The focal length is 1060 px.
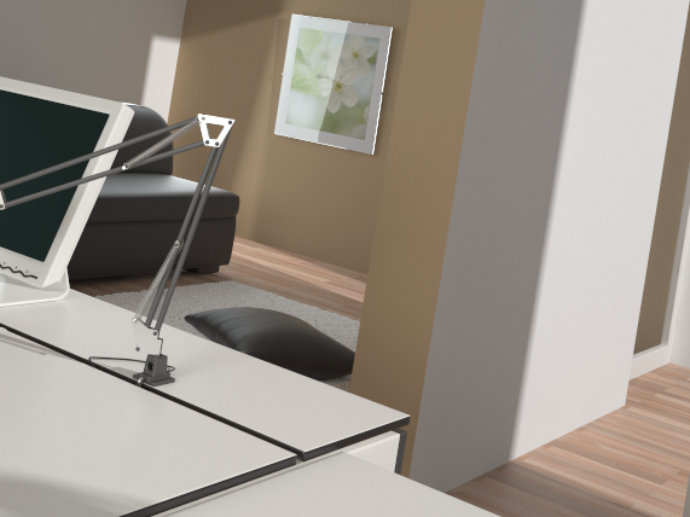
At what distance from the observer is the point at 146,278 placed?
5.73 m

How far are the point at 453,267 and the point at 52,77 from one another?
4359 mm

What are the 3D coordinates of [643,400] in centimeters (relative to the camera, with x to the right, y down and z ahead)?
(134, 63, 493)

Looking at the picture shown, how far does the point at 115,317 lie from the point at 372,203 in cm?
461

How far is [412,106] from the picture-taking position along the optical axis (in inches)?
126

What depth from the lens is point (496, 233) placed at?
341cm

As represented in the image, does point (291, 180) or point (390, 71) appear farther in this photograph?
point (291, 180)

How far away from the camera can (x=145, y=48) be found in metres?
7.37

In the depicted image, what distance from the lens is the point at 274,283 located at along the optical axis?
20.1 ft

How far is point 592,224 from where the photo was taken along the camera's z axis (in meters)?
4.07

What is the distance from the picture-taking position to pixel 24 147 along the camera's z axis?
219cm

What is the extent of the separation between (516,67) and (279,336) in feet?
4.96

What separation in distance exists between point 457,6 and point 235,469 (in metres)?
1.91

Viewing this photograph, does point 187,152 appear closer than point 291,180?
No

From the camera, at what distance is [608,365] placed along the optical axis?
4530 millimetres

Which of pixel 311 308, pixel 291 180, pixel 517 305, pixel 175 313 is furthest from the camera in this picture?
pixel 291 180

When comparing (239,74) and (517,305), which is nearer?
(517,305)

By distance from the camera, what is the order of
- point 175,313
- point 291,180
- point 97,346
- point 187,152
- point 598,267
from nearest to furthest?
point 97,346 < point 598,267 < point 175,313 < point 291,180 < point 187,152

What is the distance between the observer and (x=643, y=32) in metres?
4.11

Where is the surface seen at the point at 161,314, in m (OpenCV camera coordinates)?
(-0.31, 0.09, 1.84)

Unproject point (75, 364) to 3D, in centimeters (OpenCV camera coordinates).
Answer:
(-46, 17, 188)

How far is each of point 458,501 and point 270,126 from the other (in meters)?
5.76

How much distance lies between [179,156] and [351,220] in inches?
61.4
